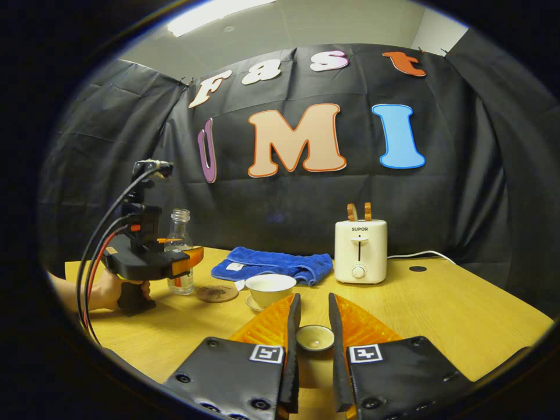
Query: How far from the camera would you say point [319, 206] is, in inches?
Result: 24.8
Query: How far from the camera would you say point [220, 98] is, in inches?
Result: 32.9
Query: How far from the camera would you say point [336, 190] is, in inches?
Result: 23.7
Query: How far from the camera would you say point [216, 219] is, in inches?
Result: 32.9
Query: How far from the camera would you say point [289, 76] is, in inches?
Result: 26.5
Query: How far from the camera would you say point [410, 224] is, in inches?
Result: 19.6
